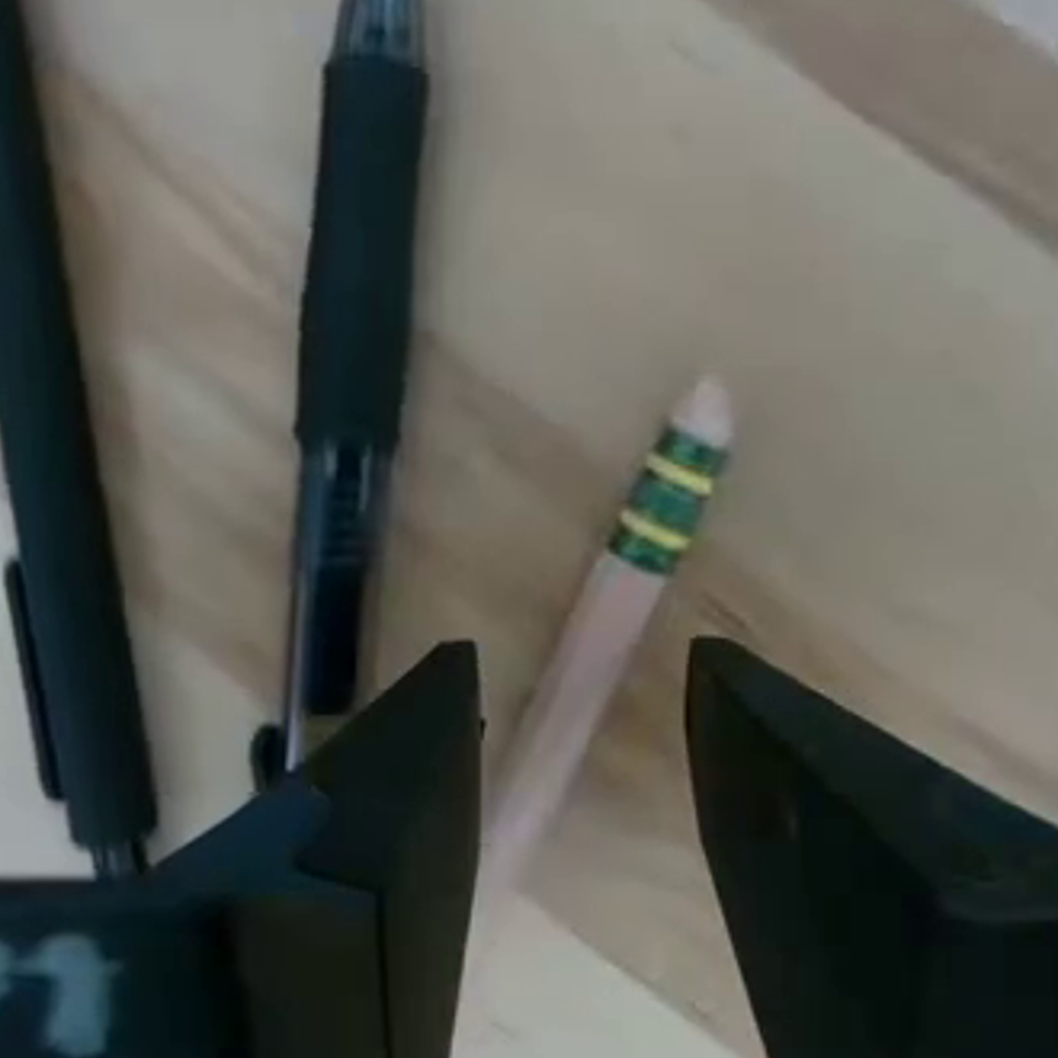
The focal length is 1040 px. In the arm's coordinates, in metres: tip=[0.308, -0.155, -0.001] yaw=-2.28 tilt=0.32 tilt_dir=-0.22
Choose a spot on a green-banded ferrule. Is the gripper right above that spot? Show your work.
Green-banded ferrule: pixel (668, 498)
Going straight down, the gripper lands at: (597, 676)
Gap right in the image ≈ 0.006 m
Gap up in the image ≈ 0.020 m
Image right, in the arm's axes = (cos(yaw), sin(yaw)) = (cos(-2.28), sin(-2.28)) = (-0.651, -0.759)
Image up, in the arm's axes = (-sin(yaw), cos(yaw)) = (0.759, -0.651)
Move = gap right × image right + gap up × image up = 0.006 × (-0.651, -0.759) + 0.020 × (0.759, -0.651) = (0.011, -0.018) m
New position = tip + move = (0.308, -0.155) + (0.011, -0.018) = (0.319, -0.173) m
Distance to move = √(0.011² + (-0.018)²) = 0.021 m
Lined up (within 0.02 m)? 0.021 ≥ 0.02, so no
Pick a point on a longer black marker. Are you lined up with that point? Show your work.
Longer black marker: pixel (36, 402)
Going straight down, the gripper lands at: (597, 676)
Gap right in the image ≈ -0.062 m
Gap up in the image ≈ 0.031 m
Image right, in the arm's axes = (cos(yaw), sin(yaw)) = (cos(-2.28), sin(-2.28)) = (-0.651, -0.759)
Image up, in the arm's axes = (-sin(yaw), cos(yaw)) = (0.759, -0.651)
Move = gap right × image right + gap up × image up = -0.062 × (-0.651, -0.759) + 0.031 × (0.759, -0.651) = (0.064, 0.027) m
New position = tip + move = (0.308, -0.155) + (0.064, 0.027) = (0.372, -0.128) m
Distance to move = √(0.064² + 0.027²) = 0.069 m
Lined up (within 0.02 m)? 0.069 ≥ 0.02, so no
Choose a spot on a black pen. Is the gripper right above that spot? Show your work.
Black pen: pixel (354, 277)
Going straight down, the gripper lands at: (597, 676)
Gap right in the image ≈ -0.025 m
Gap up in the image ≈ 0.043 m
Image right, in the arm's axes = (cos(yaw), sin(yaw)) = (cos(-2.28), sin(-2.28)) = (-0.651, -0.759)
Image up, in the arm's axes = (-sin(yaw), cos(yaw)) = (0.759, -0.651)
Move = gap right × image right + gap up × image up = -0.025 × (-0.651, -0.759) + 0.043 × (0.759, -0.651) = (0.049, -0.009) m
New position = tip + move = (0.308, -0.155) + (0.049, -0.009) = (0.357, -0.164) m
Distance to move = √(0.049² + (-0.009)²) = 0.050 m
Lined up (within 0.02 m)? 0.050 ≥ 0.02, so no
